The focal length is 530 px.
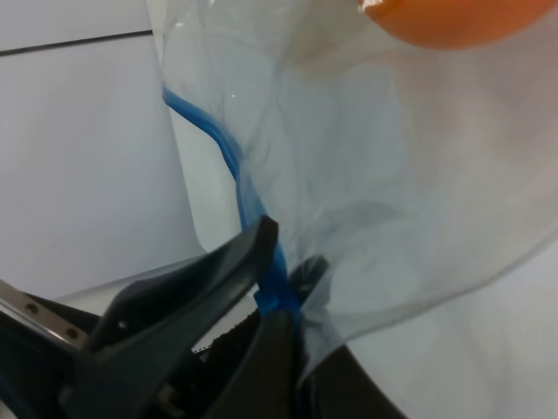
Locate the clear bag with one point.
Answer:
(392,175)

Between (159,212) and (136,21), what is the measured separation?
288 mm

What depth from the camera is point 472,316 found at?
28.6 centimetres

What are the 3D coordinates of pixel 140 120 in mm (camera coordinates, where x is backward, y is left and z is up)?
(-768, 202, 129)

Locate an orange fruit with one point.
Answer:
(453,21)

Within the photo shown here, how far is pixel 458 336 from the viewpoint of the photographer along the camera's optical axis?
0.30 m

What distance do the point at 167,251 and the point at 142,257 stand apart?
4.1cm

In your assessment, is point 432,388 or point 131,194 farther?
point 131,194

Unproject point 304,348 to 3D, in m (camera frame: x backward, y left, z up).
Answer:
(-0.099, -0.004, -0.026)

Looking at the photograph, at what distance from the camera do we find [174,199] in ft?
2.78

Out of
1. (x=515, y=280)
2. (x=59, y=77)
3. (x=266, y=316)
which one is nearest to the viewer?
(x=266, y=316)

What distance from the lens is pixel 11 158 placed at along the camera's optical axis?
2.377 feet

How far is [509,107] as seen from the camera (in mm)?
225

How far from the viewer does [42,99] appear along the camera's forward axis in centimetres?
70.7

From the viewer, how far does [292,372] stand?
93mm

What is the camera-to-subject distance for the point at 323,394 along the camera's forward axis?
0.09m

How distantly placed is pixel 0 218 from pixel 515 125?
0.72 metres

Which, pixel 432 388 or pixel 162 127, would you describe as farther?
pixel 162 127

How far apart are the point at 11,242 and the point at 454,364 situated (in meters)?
0.67
